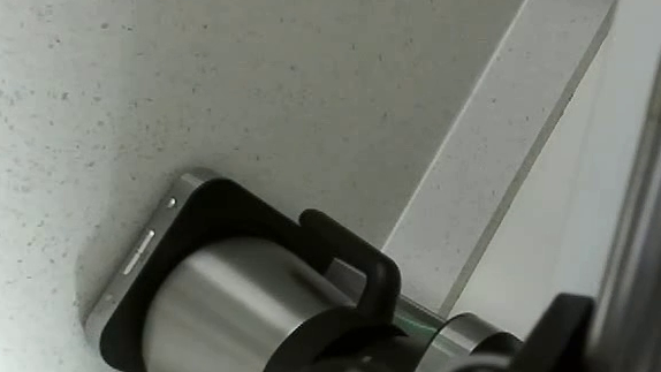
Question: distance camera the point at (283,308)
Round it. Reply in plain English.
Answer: The point at (283,308) is at a depth of 63 centimeters.

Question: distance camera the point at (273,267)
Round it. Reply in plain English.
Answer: The point at (273,267) is at a depth of 67 centimeters.

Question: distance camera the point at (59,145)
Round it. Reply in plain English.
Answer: The point at (59,145) is at a depth of 64 centimeters.

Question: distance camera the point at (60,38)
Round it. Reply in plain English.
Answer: The point at (60,38) is at a depth of 61 centimeters.

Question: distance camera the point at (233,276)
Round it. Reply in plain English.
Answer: The point at (233,276) is at a depth of 66 centimeters.

